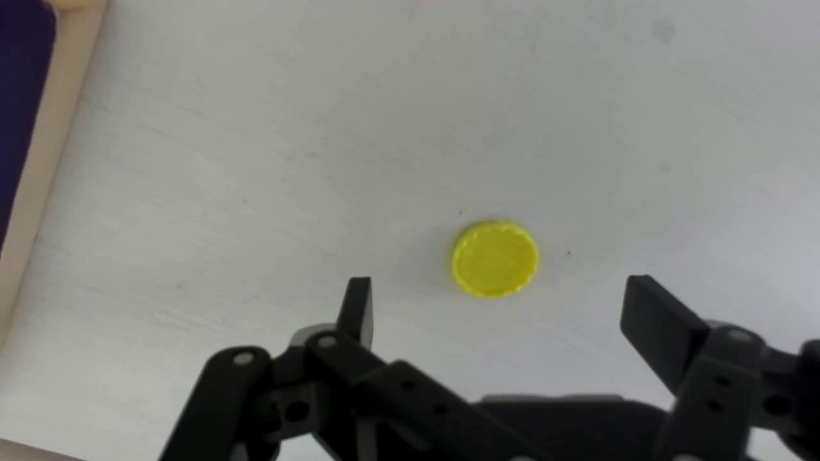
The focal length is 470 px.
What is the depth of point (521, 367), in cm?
20.7
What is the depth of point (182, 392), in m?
0.205
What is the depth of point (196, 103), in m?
0.141
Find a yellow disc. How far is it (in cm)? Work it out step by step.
Position in the image: (496, 251)
Endpoints: (451, 259), (537, 259)
Size in the image = 537 − 451 = 86 px
True size ≈ 3.2 cm
Distance = focal length × true size ÷ size in the image = 470 × 3.2 ÷ 86 = 17.5 cm
